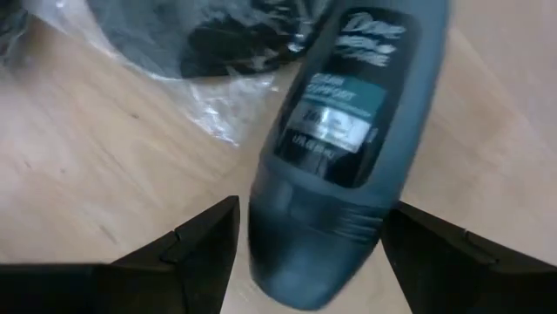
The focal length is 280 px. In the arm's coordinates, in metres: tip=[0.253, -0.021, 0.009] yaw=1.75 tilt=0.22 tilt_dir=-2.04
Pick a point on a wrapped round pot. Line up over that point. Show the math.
Wrapped round pot: at (218, 36)
Where the gripper would land: (306, 206)
Gap right in the image ≈ -0.035 m
Gap up in the image ≈ 0.064 m
Image right, in the arm's axes = (cos(yaw), sin(yaw)) = (cos(1.75), sin(1.75)) = (-0.178, 0.984)
Image up, in the arm's axes = (-sin(yaw), cos(yaw)) = (-0.984, -0.178)
Move = gap right * image right + gap up * image up = -0.035 * (-0.178, 0.984) + 0.064 * (-0.984, -0.178) = (-0.057, -0.046) m
Target = tip + move = (0.253, -0.021) + (-0.057, -0.046) = (0.196, -0.067) m
Length of the move = sqrt((-0.057)^2 + (-0.046)^2) = 0.073 m
Lined up before the move (within 0.02 m)? 0.073 >= 0.02, so no
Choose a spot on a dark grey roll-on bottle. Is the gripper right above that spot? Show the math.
Dark grey roll-on bottle: at (339, 157)
Where the gripper would land: (306, 206)
Gap right in the image ≈ 0.010 m
Gap up in the image ≈ 0.027 m
Image right, in the arm's axes = (cos(yaw), sin(yaw)) = (cos(1.75), sin(1.75)) = (-0.178, 0.984)
Image up, in the arm's axes = (-sin(yaw), cos(yaw)) = (-0.984, -0.178)
Move = gap right * image right + gap up * image up = 0.010 * (-0.178, 0.984) + 0.027 * (-0.984, -0.178) = (-0.028, 0.005) m
Target = tip + move = (0.253, -0.021) + (-0.028, 0.005) = (0.225, -0.016) m
Length of the move = sqrt((-0.028)^2 + 0.005^2) = 0.028 m
Lined up (within 0.02 m)? 0.028 >= 0.02, so no
